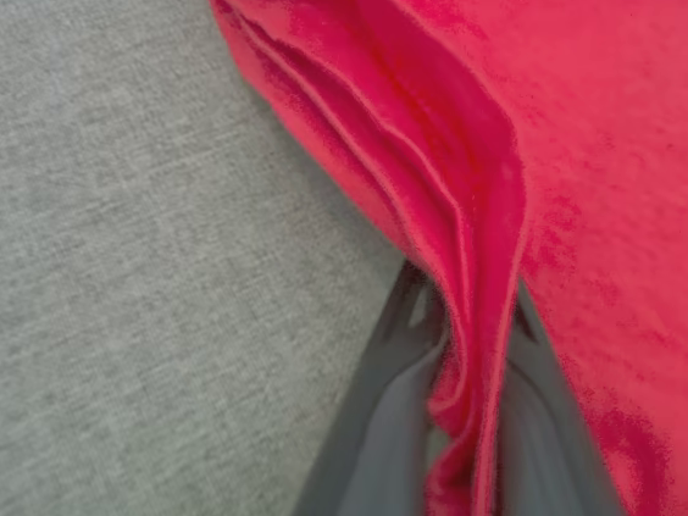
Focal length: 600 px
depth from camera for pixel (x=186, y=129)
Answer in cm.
Approx. 14 cm.
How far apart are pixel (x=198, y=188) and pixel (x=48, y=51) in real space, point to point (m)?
Approx. 0.06 m.
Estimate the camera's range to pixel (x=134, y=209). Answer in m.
Approx. 0.13 m.
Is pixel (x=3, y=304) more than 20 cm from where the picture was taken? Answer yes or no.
No.
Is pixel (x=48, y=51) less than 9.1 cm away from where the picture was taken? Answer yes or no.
No.
